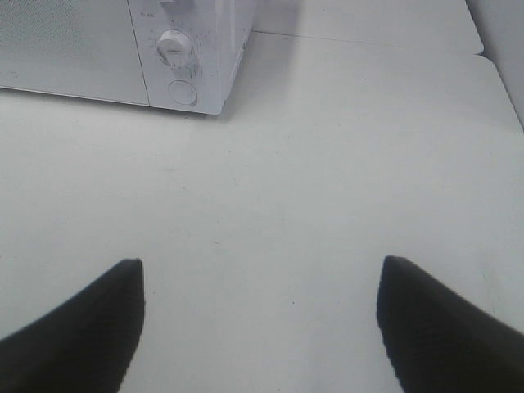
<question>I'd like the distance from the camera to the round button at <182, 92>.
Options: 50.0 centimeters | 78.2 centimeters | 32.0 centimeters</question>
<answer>50.0 centimeters</answer>
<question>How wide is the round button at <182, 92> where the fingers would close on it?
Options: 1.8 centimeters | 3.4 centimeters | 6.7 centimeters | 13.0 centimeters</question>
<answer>3.4 centimeters</answer>
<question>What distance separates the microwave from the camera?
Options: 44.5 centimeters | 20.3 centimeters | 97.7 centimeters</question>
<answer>44.5 centimeters</answer>
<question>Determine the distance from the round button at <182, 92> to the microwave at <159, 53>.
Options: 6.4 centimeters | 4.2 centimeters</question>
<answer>6.4 centimeters</answer>
